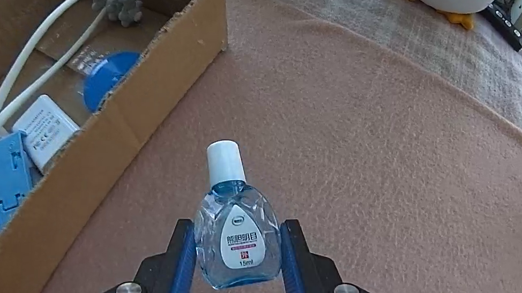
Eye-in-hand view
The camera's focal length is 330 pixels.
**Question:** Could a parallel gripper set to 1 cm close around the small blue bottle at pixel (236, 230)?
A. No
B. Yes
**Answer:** A.

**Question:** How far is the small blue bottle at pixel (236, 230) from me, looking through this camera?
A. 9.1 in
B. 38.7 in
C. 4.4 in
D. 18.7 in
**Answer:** C.

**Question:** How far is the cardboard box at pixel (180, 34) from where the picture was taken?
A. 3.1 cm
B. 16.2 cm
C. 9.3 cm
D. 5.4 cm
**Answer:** B.

